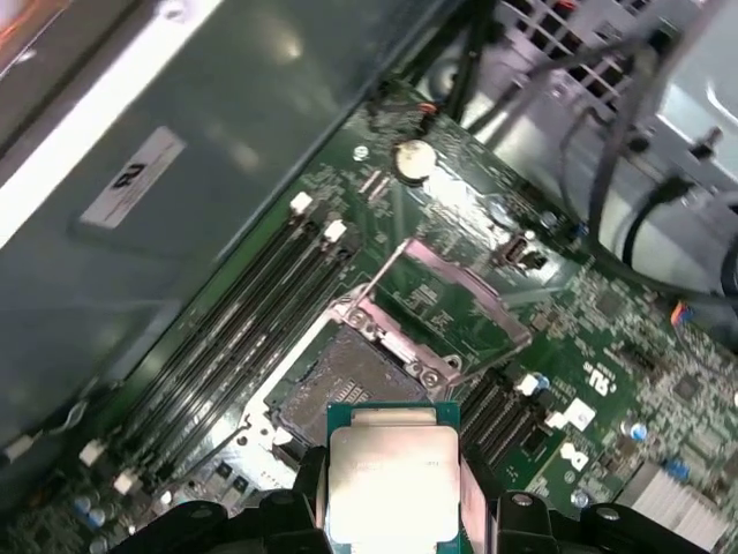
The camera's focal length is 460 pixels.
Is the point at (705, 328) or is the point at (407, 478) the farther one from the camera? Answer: The point at (705, 328).
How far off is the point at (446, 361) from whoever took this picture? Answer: About 8.9 inches.
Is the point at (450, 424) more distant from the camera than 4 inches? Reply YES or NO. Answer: YES.
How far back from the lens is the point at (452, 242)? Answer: About 9.1 inches.
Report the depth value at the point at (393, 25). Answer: About 7.8 inches.
